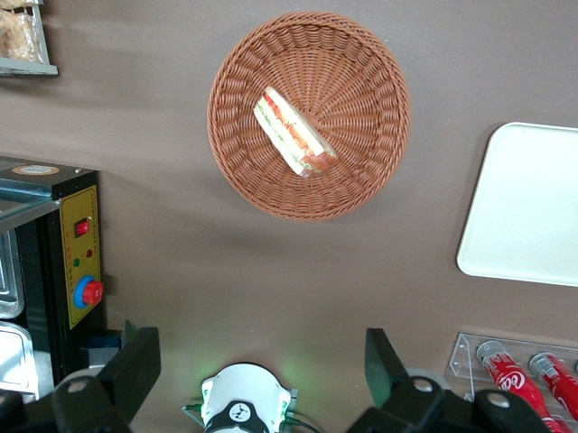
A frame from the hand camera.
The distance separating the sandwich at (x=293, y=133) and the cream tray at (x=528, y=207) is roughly 16.6 inches.
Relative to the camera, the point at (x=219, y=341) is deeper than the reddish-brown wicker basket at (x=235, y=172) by 6.4 inches.
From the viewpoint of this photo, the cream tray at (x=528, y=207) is 23.0 inches away.
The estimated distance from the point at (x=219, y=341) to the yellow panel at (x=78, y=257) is 12.1 inches.
